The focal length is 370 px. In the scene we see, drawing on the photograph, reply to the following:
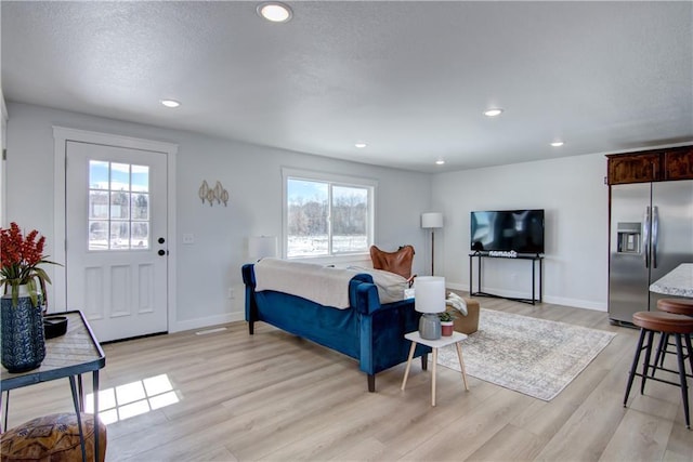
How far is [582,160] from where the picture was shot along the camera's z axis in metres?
5.63

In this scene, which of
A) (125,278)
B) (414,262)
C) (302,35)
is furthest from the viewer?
(414,262)

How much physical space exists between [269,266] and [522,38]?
2.99m

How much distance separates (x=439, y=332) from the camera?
2.71m

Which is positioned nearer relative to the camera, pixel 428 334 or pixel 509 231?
pixel 428 334

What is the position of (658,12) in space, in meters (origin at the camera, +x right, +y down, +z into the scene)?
(1.62, -1.13, 1.89)

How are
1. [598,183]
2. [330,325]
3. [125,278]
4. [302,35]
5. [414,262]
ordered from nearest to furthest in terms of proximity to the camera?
1. [302,35]
2. [330,325]
3. [125,278]
4. [598,183]
5. [414,262]

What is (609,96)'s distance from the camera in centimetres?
311

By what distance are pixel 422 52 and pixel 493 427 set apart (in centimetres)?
243

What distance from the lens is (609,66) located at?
2.52 metres

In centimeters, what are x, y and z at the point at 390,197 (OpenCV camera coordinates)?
(83, -63, 691)

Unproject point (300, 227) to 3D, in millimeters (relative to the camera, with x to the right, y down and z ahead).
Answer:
(-709, -50, 5637)

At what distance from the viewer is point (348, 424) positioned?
7.70ft

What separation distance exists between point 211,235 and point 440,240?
4.71m

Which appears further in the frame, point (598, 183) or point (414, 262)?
point (414, 262)

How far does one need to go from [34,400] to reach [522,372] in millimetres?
3814

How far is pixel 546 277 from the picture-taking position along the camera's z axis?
611 centimetres

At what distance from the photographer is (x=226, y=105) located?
3.38m

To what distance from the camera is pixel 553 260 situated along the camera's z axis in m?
6.02

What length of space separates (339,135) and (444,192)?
3.76m

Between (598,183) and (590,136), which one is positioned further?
(598,183)

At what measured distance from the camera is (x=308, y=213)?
18.8 feet

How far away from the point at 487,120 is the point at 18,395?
15.5ft
